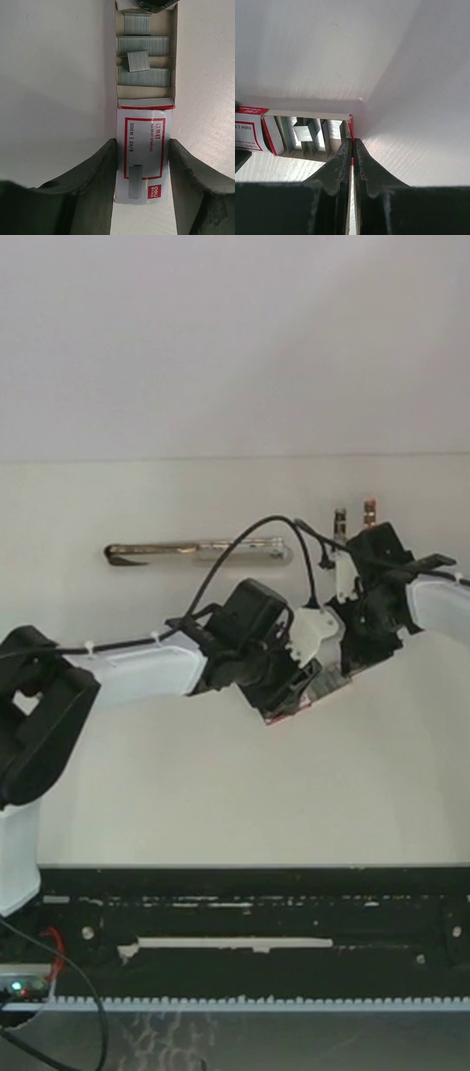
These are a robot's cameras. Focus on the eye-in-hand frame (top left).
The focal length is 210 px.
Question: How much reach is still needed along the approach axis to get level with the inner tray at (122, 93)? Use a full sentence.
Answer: Depth-wise, along the approach, the inner tray at (122, 93) lies in front of the fingers by 0.9 inches.

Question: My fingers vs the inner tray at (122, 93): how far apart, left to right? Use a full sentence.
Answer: The lateral offset of the inner tray at (122, 93) from the gripper fingertips is 0.6 inches to the left.

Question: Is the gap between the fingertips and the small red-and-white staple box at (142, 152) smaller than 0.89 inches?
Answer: Yes

